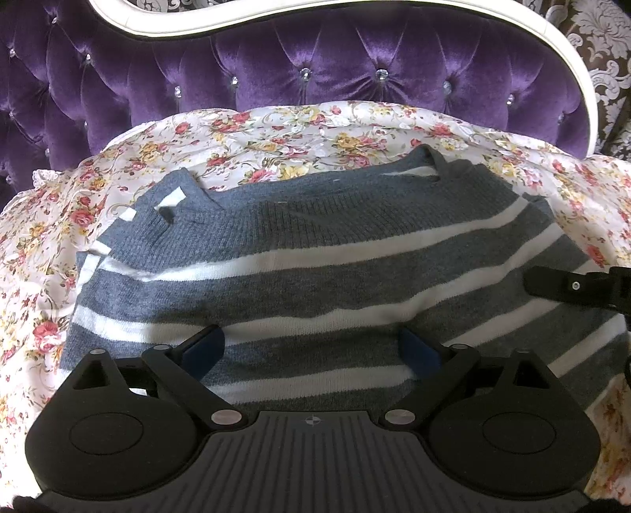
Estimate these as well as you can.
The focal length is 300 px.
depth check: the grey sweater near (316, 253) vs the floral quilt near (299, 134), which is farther floral quilt
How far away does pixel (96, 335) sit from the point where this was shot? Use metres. 0.129
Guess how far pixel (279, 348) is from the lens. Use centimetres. 12.9
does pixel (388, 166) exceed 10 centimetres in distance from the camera Yes
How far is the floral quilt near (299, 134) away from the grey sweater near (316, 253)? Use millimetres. 192
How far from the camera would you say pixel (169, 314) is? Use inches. 5.7
